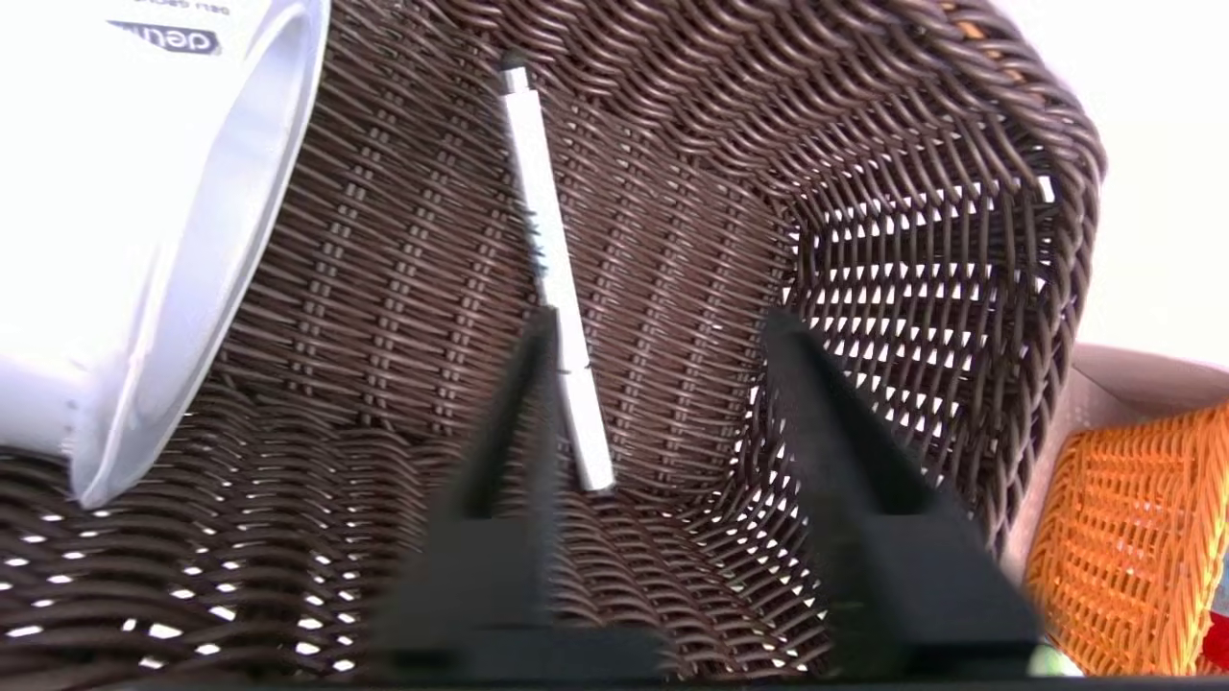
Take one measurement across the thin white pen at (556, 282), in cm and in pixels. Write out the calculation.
Physical size: about 14.2 cm
Endpoints: (513, 68), (598, 491)
Size in pixels = sqrt((598 - 513)^2 + (491 - 68)^2) = 431 px
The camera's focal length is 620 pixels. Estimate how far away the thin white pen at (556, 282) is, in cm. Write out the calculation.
Distance from the camera = focal length * physical size / size in pixels = 620 * 14.2 / 431 = 20.4 cm
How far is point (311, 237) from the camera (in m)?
0.18
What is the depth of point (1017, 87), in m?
0.17
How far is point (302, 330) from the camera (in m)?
0.18
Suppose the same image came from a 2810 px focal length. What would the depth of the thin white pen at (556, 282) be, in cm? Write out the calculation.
Distance from the camera = focal length * physical size / size in pixels = 2810 * 14.2 / 431 = 92.6 cm
